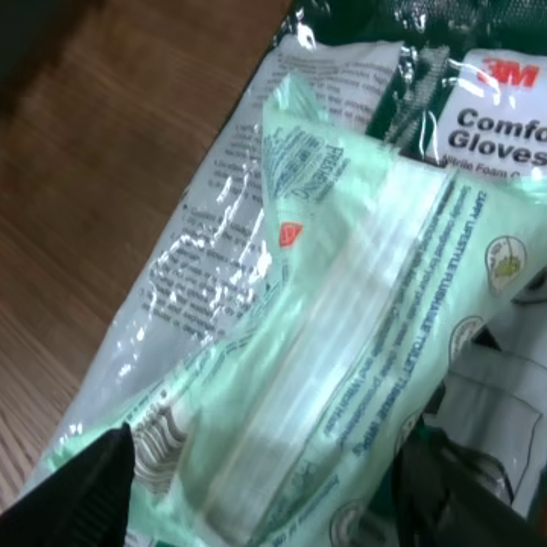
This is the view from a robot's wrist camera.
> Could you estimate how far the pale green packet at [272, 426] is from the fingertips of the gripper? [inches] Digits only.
0.2
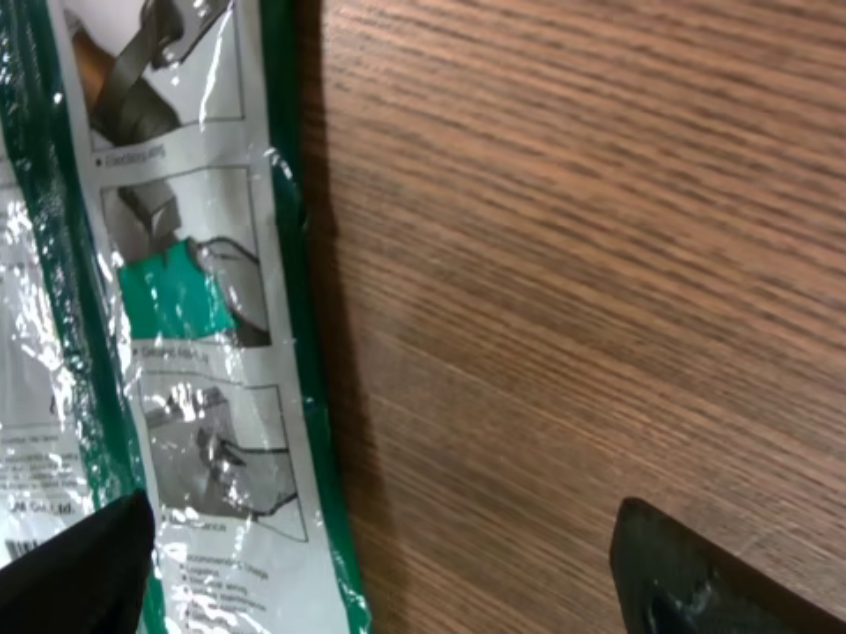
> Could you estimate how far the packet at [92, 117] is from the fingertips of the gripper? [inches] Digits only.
4.5
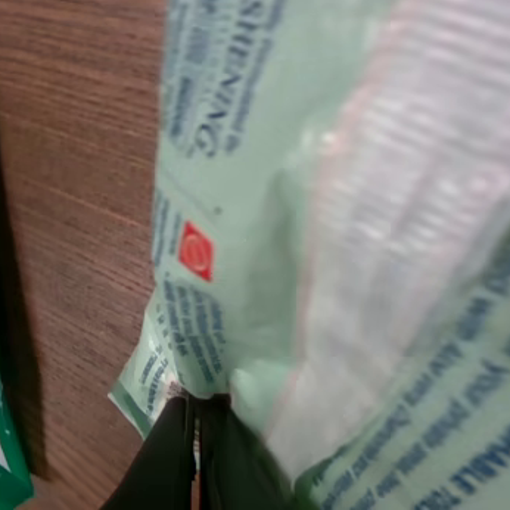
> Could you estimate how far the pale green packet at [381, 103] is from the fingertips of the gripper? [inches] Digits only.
2.6
